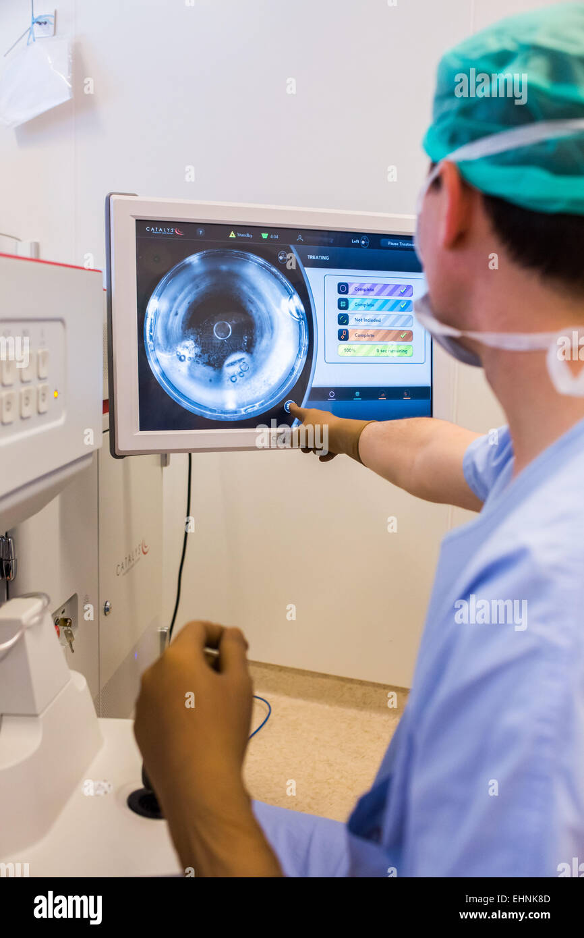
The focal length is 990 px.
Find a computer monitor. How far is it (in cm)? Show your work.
Position in the image: (257, 321)
Edge pixels: (108, 326), (413, 312)
Size in pixels = sqrt((413 - 108)^2 + (326 - 312)^2) = 305 px
True size: about 42.3 cm
Depth = focal length * true size / size in pixels = 990 * 42.3 / 305 = 137.3 cm
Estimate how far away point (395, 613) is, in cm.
217.0
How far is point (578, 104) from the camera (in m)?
0.813
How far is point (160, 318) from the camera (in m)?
1.341
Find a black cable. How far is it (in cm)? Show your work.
Position in the image: (184, 550)
Edge pixels: (168, 642), (191, 453)
Size in pixels = sqrt((191 - 168)^2 + (642 - 453)^2) = 190 px
True size: about 31.3 cm
Depth = focal length * true size / size in pixels = 990 * 31.3 / 190 = 163.1 cm
